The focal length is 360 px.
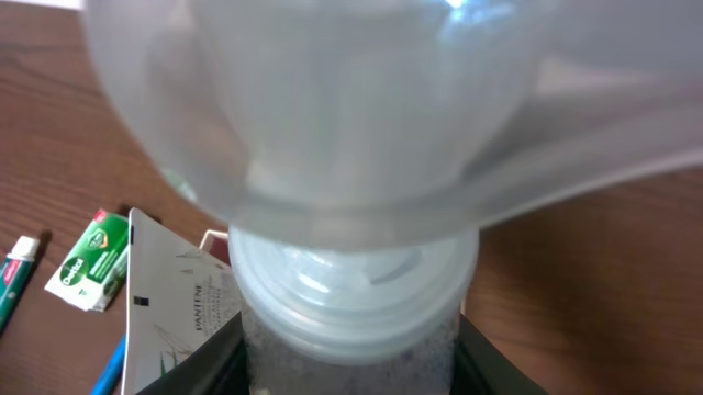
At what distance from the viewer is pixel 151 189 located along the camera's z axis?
0.394m

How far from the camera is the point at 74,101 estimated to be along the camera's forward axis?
1.493 ft

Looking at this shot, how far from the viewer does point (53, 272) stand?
0.366 metres

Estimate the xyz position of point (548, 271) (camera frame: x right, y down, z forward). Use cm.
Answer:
(18.2, 6.9, 32.1)

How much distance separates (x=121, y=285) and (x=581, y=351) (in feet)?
1.398

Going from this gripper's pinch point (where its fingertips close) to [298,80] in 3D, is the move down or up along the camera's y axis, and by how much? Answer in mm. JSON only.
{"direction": "up", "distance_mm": 138}

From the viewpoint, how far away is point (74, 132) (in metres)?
0.436

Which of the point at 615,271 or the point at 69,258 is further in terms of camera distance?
the point at 69,258

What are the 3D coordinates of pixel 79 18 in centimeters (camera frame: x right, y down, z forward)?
(-39.3, -26.0, 51.6)

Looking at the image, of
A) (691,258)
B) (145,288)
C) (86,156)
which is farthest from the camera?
(86,156)

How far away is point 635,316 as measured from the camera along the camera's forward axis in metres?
0.300

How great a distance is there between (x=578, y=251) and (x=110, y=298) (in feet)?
1.457

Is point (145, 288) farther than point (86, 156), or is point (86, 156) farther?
point (86, 156)

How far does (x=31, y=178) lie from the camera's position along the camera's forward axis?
41.5 centimetres

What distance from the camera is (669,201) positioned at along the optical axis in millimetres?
335

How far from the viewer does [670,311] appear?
29.9 cm

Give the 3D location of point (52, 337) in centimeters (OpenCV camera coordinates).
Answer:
(-28.5, 13.7, 34.0)

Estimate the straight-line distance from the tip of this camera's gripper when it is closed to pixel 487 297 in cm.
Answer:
26.1

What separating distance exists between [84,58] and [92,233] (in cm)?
28.4

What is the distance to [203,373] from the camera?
0.062 meters

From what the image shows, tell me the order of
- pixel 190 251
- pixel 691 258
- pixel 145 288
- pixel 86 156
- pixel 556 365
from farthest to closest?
pixel 86 156, pixel 691 258, pixel 556 365, pixel 190 251, pixel 145 288

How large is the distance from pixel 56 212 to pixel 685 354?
61.8 centimetres

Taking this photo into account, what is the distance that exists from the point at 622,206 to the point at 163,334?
391mm

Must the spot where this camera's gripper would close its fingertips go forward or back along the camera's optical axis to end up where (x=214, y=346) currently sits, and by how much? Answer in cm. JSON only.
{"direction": "back", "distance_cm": 2.4}

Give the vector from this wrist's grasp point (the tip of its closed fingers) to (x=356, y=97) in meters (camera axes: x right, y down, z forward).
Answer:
(0.007, -0.122, 0.219)

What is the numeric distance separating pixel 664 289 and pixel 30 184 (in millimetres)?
660

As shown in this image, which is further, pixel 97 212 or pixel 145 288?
pixel 97 212
